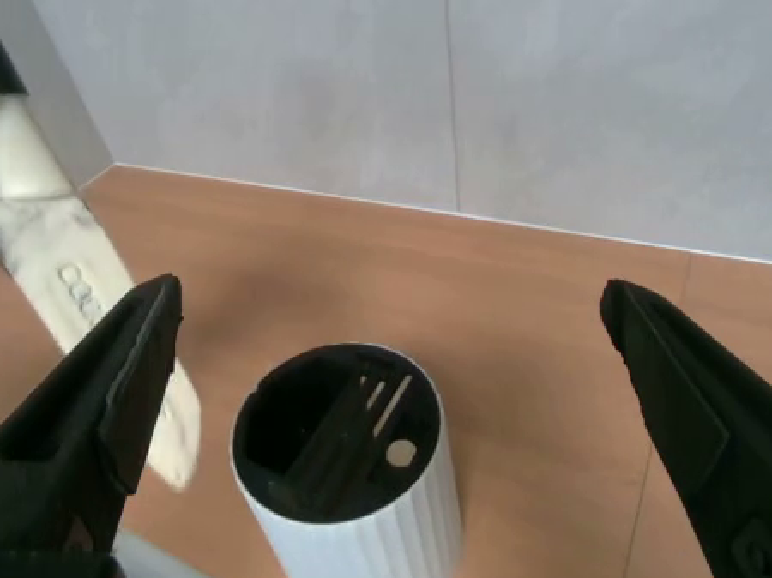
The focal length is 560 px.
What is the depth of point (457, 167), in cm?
81.8
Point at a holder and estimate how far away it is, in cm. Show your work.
Position in the image: (355, 489)
Opposite edges: (244, 493), (451, 464)
Apparent size = √((451 - 244)² + (493 - 464)²) = 209 px
Actual size ≈ 13.8 cm
Depth = focal length × actual size / apparent size = 560 × 13.8 / 209 = 37.0 cm
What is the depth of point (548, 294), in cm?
73.1
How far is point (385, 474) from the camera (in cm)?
35.7
